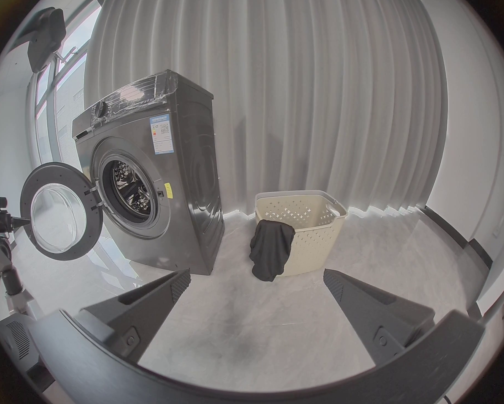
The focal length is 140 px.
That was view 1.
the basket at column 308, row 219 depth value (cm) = 78.8
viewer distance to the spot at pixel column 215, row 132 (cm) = 81.7
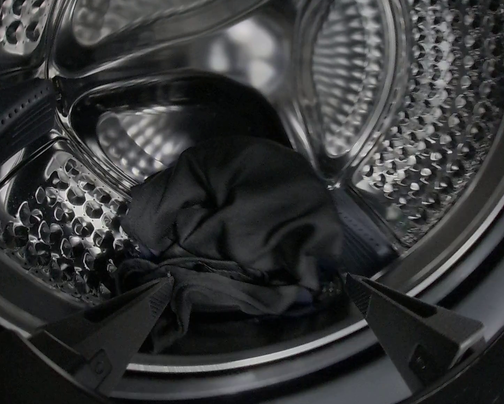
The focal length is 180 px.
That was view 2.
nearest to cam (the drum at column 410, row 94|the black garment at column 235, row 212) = black garment
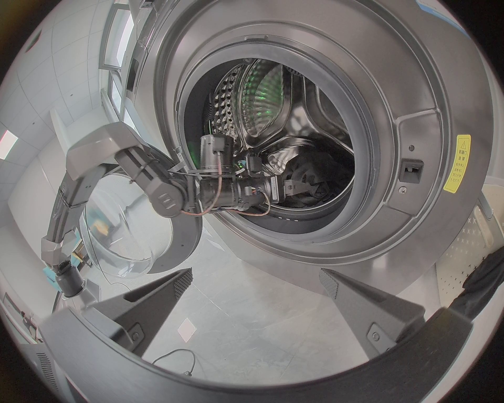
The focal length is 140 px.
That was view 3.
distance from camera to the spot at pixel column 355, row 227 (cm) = 15.0
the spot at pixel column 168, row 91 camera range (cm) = 16.7
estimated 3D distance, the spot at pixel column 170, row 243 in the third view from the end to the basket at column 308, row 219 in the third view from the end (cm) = 71.3
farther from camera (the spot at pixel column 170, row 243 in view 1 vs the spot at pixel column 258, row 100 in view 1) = spot at pixel column 258, row 100 in view 1
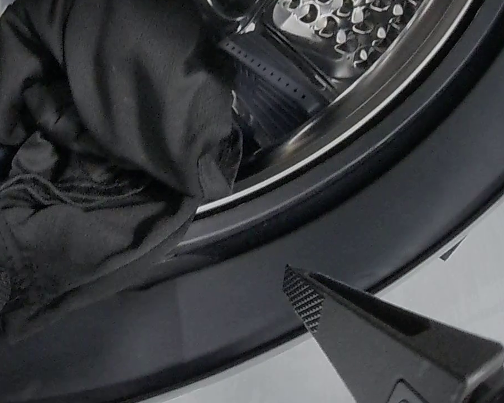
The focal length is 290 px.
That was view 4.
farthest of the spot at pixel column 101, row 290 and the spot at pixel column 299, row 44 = spot at pixel column 299, row 44
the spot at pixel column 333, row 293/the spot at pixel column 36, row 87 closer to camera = spot at pixel column 333, row 293
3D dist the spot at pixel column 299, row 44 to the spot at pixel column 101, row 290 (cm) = 30.1
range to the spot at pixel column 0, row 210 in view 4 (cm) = 9.4
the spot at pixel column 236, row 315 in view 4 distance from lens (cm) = 13.5
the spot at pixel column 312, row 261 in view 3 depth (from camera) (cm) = 25.8
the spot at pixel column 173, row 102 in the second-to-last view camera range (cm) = 18.1
